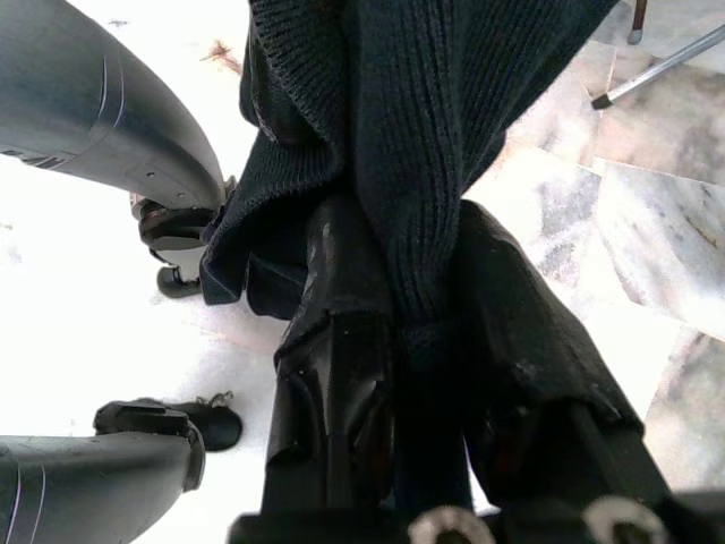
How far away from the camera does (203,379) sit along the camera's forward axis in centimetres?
67.2

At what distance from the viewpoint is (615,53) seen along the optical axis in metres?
0.96

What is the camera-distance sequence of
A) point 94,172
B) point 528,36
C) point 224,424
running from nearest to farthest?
point 528,36 < point 94,172 < point 224,424

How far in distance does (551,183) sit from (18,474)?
871 millimetres

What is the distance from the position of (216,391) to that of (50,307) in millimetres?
282

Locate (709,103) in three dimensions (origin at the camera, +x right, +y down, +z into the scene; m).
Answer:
(0.730, -0.343, 0.953)

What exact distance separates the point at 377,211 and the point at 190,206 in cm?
33.1

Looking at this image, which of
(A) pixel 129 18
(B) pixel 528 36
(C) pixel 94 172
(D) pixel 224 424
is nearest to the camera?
(B) pixel 528 36

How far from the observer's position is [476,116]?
0.07m

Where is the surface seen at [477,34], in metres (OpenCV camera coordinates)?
(0.015, -0.031, 0.060)

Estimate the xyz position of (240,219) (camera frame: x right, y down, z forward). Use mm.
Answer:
(-27, -10, 101)

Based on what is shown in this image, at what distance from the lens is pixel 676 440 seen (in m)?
0.76

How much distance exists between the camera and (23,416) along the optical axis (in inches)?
25.02

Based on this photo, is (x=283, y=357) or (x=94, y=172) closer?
(x=283, y=357)

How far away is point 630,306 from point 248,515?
2.978 ft

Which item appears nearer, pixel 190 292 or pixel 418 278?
pixel 418 278

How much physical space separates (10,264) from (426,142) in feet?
2.72

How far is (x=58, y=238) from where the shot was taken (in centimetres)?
70.6

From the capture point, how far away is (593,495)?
66mm

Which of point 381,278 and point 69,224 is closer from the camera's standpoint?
point 381,278

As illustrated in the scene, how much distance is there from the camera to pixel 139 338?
2.224 ft

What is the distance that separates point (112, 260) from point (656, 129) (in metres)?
1.05

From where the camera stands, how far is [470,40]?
6.1 centimetres
